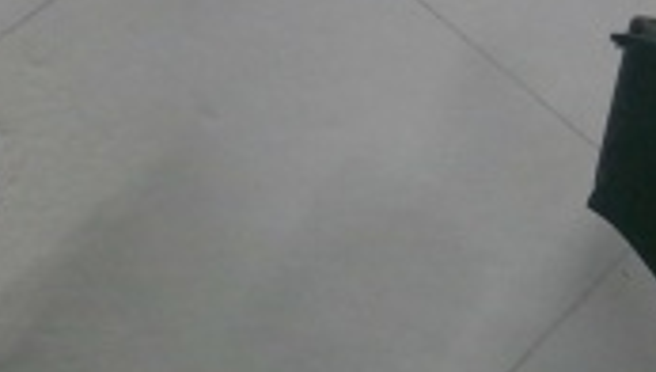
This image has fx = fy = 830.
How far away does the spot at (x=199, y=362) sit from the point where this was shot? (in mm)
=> 122
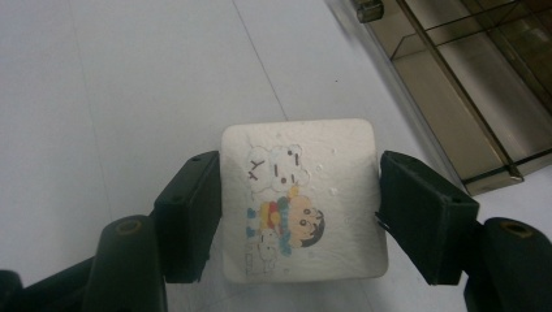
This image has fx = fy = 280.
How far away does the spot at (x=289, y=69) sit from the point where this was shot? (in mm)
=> 152
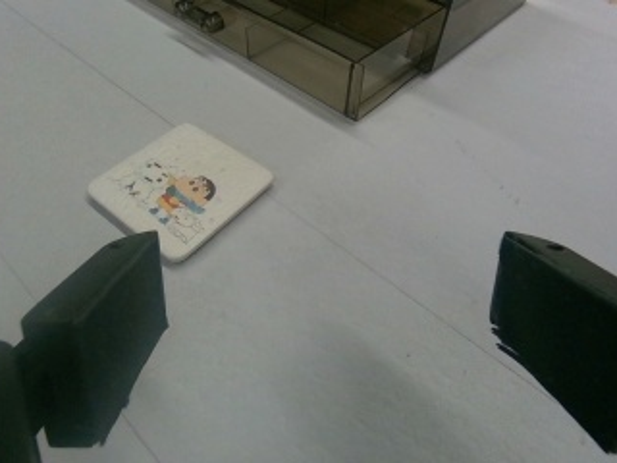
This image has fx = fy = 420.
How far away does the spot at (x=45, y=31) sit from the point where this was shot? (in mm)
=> 251
